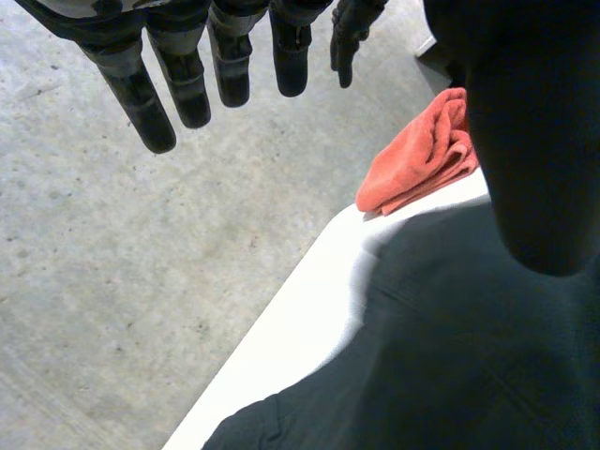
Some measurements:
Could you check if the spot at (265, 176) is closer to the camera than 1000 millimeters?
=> Yes.
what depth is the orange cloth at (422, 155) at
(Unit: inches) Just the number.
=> 20.9
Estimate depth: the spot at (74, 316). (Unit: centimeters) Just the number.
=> 55.4
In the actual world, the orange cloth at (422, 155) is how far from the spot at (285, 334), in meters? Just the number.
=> 0.330
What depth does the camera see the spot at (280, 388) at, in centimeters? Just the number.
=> 42.5
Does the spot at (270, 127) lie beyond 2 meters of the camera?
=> No.
